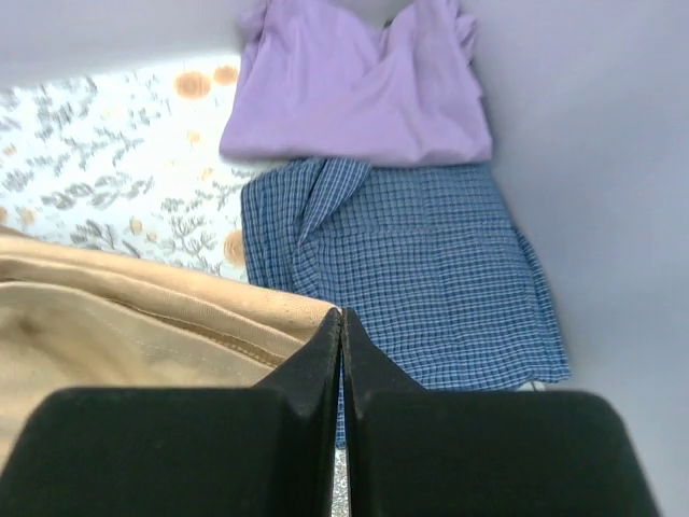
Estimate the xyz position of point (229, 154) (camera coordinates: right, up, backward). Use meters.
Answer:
(-0.119, 0.112, -0.436)

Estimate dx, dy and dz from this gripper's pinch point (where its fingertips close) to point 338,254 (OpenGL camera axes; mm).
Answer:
(-5, 28, -274)

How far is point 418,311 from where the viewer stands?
40.8cm

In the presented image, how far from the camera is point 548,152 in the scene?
40.0 cm

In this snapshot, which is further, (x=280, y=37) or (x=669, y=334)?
(x=280, y=37)

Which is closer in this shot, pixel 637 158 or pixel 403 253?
pixel 637 158

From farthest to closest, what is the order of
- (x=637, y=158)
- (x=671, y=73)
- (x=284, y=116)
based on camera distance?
(x=284, y=116) → (x=637, y=158) → (x=671, y=73)

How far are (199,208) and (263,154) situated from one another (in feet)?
0.28

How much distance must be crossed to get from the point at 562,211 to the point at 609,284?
80 millimetres

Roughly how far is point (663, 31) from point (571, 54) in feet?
0.25

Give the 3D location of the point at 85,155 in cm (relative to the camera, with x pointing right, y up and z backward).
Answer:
(-26.5, 11.0, -42.9)

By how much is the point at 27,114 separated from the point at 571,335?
60.2 centimetres

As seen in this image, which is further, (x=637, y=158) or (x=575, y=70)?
(x=575, y=70)

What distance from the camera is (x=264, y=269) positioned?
0.42m

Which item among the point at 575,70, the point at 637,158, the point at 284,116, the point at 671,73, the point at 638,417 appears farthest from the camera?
the point at 284,116

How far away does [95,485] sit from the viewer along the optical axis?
0.03m

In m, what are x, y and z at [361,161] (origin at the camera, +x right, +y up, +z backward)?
(0.016, 0.104, -0.429)

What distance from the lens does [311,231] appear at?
407 millimetres

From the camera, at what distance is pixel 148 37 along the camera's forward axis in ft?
1.53

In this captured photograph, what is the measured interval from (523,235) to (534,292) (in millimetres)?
65

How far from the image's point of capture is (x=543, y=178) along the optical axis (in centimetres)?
41.4

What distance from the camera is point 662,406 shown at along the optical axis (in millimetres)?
350

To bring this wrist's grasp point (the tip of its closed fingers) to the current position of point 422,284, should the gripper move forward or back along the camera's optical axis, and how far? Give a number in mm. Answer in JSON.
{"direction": "forward", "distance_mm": 272}

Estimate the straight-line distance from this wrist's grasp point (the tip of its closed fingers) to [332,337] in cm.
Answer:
3.7

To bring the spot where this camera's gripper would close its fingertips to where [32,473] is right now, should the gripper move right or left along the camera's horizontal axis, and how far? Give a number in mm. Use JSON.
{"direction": "left", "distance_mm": 21}

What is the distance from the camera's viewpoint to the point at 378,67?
455 millimetres

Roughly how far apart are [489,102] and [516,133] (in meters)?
0.05
